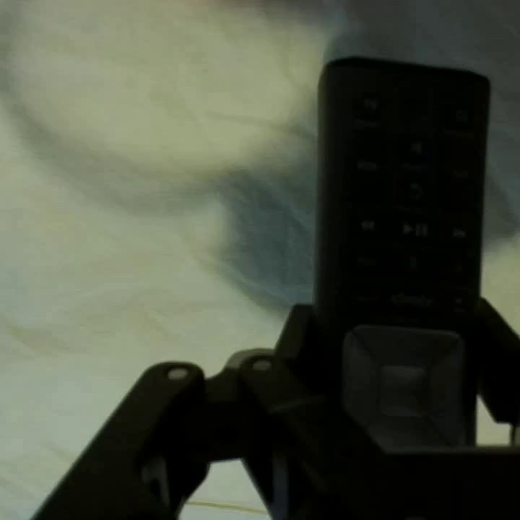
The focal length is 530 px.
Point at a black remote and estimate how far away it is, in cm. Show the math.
Pixel: (402, 125)
Edges: (315, 250), (480, 257)
Apparent size = √((480 - 315)² + (257 - 250)²) = 165 px
True size ≈ 4.4 cm
Depth = focal length · true size / apparent size = 530 · 4.4 / 165 = 14.1 cm
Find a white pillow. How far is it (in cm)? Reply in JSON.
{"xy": [75, 136], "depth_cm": 23.1}
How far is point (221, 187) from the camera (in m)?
0.239
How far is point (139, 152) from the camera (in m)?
0.233
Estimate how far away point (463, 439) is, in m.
0.136
